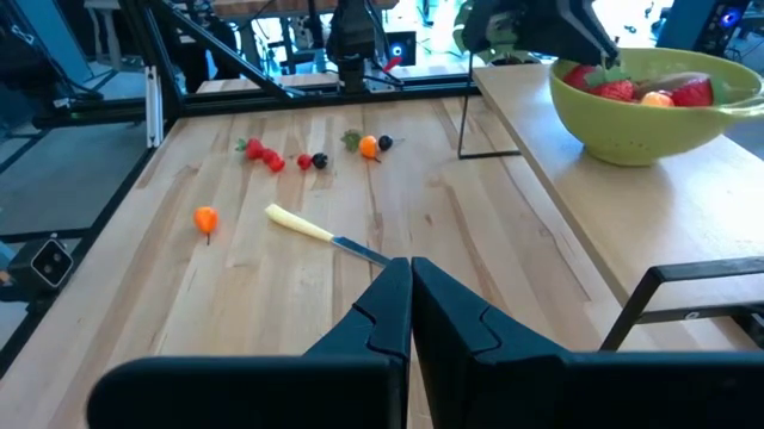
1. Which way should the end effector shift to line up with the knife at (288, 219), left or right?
Left
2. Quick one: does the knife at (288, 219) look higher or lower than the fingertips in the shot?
Higher
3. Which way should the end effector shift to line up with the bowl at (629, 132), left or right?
Right
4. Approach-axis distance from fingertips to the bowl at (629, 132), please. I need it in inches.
7.6 in
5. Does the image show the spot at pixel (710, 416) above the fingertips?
No
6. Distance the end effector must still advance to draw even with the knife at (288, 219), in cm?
38.0 cm
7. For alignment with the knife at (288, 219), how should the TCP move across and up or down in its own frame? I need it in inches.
Left by 5.2 in and down by 5.2 in
